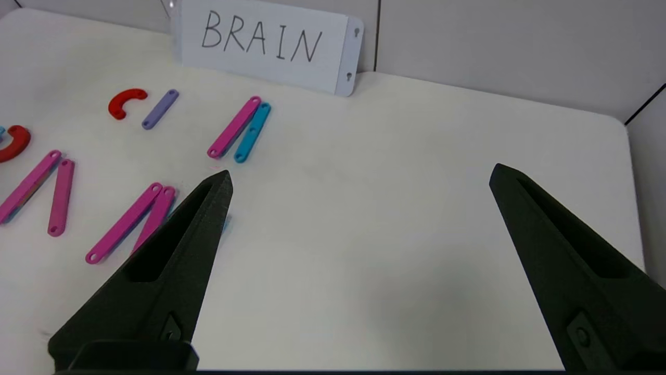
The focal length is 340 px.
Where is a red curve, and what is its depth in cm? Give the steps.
Pixel: (14, 144)
Endpoints: (8, 160), (23, 126)
Span in the image = sqrt((23 - 8)^2 + (160 - 126)^2) = 37 px
True span ≈ 6.1 cm
Distance from the camera = focal length * true span / span in the image = 340 * 6.1 / 37 = 56.1 cm
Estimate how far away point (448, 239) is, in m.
0.420
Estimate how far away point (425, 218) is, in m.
0.436
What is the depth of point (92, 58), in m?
0.641
